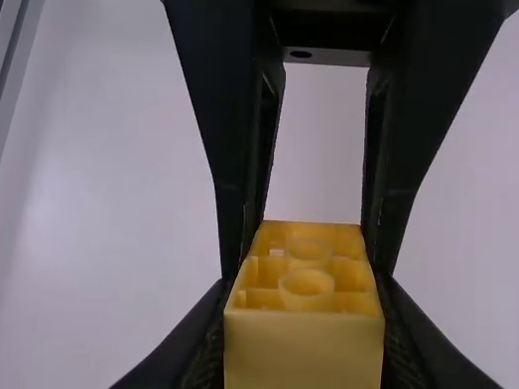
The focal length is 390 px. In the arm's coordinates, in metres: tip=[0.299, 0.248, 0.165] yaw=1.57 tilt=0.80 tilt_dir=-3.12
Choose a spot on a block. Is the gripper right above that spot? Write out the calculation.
Block: pixel (304, 350)
Spot straight below the gripper: (305, 298)
Gap right in the image ≈ 0.000 m
Gap up in the image ≈ -0.010 m
Image right, in the arm's axes = (cos(yaw), sin(yaw)) = (cos(1.57), sin(1.57)) = (0.001, 1.000)
Image up, in the arm's axes = (-sin(yaw), cos(yaw)) = (-1.000, 0.001)
Move = gap right × image right + gap up × image up = 0.000 × (0.001, 1.000) + (-0.010) × (-1.000, 0.001) = (0.010, 0.000) m
Goal = tip + move = (0.299, 0.248) + (0.010, 0.000) = (0.309, 0.248) m
Distance to move = √(0.010² + 0.000²) = 0.010 m
Lined up (within 0.02 m)? 0.010 < 0.02, so yes
